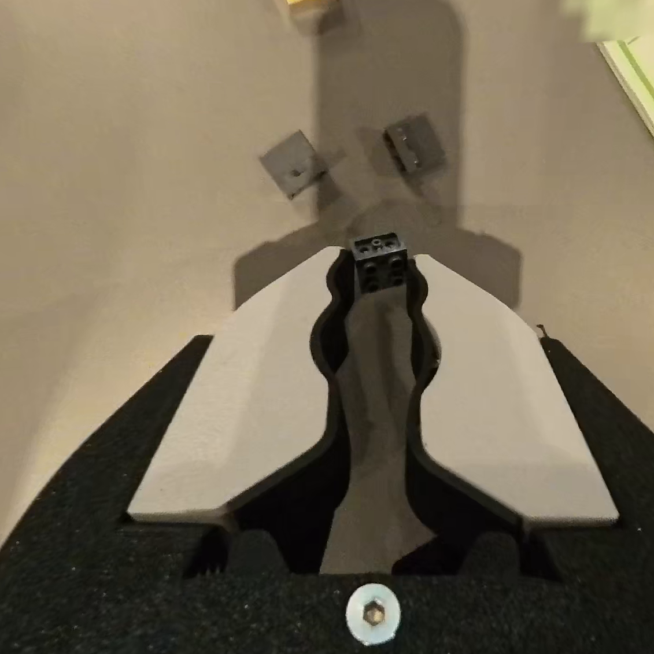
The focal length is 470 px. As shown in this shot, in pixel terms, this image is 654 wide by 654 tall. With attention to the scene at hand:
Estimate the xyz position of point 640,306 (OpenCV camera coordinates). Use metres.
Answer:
(0.117, -0.008, 0.160)

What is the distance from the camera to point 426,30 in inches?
5.71

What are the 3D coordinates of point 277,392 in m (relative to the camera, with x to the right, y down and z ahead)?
(-0.008, 0.011, 0.084)

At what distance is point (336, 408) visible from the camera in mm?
79

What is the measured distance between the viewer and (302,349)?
0.302 ft

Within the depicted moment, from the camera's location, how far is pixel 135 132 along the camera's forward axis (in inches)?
5.89

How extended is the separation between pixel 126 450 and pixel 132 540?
0.051 feet

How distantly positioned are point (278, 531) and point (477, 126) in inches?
5.45

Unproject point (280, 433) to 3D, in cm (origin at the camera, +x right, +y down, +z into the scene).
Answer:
(-0.7, 1.6, 7.7)

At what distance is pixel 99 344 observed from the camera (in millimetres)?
159

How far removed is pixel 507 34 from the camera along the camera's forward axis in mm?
145

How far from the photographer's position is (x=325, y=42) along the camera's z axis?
14.6 cm

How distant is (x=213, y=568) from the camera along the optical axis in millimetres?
67

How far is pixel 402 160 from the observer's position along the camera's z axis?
0.463 ft
